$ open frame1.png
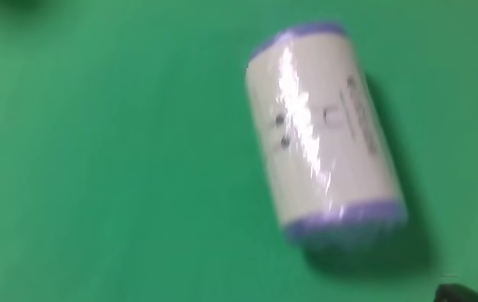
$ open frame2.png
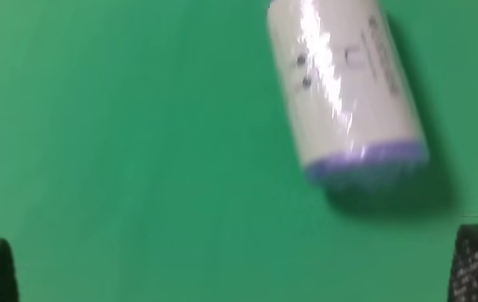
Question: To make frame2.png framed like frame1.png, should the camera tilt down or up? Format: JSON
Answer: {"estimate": "up"}

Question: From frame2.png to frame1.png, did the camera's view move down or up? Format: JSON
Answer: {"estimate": "up"}

